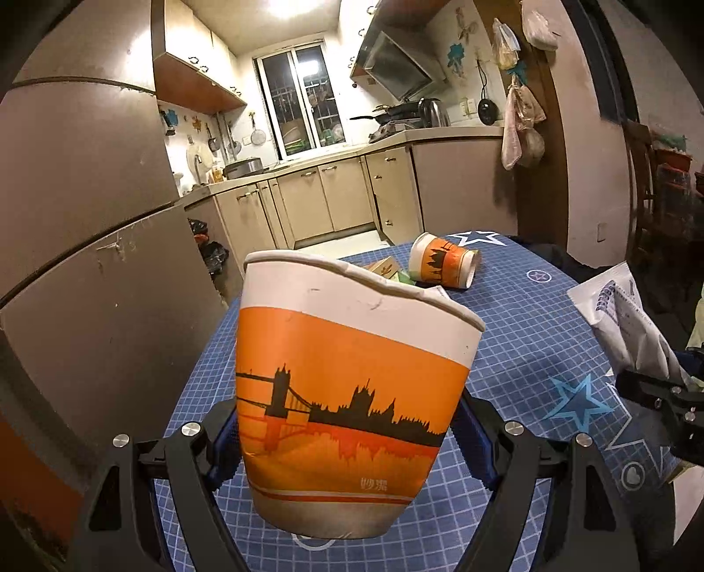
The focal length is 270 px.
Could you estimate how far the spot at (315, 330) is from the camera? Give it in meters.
0.074 meters
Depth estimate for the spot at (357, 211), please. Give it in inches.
97.7 inches
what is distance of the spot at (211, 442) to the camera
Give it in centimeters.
6.7 centimeters
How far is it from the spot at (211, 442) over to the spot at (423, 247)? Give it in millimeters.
345 millimeters
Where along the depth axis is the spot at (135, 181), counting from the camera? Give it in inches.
15.3 inches
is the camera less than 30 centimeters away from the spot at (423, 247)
No
